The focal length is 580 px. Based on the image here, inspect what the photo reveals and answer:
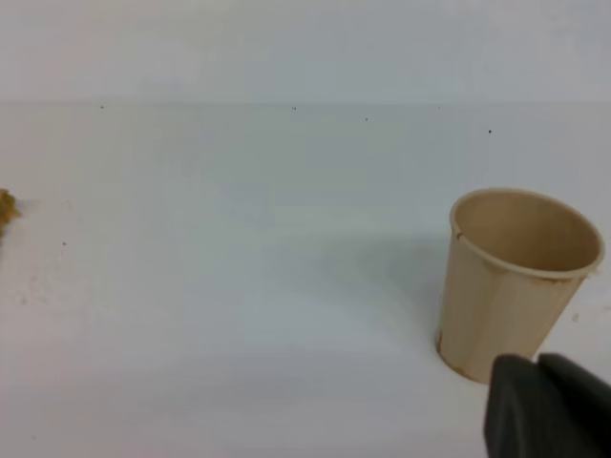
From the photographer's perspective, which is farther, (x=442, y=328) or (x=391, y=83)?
(x=391, y=83)

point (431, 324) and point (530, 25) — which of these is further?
point (530, 25)

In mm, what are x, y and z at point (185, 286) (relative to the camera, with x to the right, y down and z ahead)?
(-70, 26, 370)

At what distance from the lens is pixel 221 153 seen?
1.633 feet

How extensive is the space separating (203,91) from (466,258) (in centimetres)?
37.0

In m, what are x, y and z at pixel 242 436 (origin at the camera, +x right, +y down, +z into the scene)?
(-0.026, 0.094, 0.287)

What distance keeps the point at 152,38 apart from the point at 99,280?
27.0 cm

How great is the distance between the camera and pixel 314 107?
573 mm

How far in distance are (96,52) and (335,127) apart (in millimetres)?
232

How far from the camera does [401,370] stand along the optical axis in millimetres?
325

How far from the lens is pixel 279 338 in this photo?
33.9 cm

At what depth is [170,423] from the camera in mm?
292

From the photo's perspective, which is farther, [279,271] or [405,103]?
[405,103]

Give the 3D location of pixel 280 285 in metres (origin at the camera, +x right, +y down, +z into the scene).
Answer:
(-0.010, 0.026, 0.374)

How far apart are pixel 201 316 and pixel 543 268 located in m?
0.19

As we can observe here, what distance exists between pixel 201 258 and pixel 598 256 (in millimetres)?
237

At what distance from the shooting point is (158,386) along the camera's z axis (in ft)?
1.01

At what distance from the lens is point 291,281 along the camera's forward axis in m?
0.38

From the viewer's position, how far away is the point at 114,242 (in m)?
0.40

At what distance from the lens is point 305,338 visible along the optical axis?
1.116 ft

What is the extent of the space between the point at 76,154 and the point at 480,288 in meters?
0.35
